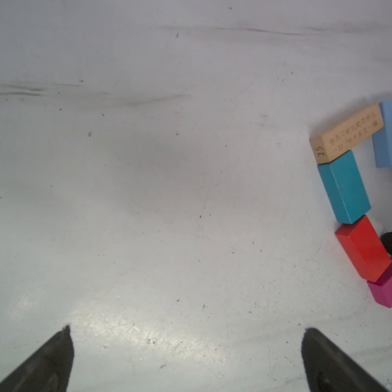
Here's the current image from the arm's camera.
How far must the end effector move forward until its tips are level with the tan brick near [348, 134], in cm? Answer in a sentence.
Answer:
Projected onto the approach axis, the distance from the fingertips to the tan brick near [348, 134] comes to 15.6cm.
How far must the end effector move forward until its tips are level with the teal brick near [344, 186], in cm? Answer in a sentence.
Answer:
Projected onto the approach axis, the distance from the fingertips to the teal brick near [344, 186] comes to 13.7cm.
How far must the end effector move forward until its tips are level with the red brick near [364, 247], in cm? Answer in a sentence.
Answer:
Projected onto the approach axis, the distance from the fingertips to the red brick near [364, 247] comes to 12.0cm.
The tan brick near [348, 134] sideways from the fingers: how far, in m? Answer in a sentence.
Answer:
Laterally, the tan brick near [348, 134] lies away from the gripper tips by 0.158m right.
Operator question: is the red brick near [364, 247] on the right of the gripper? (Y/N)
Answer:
Y
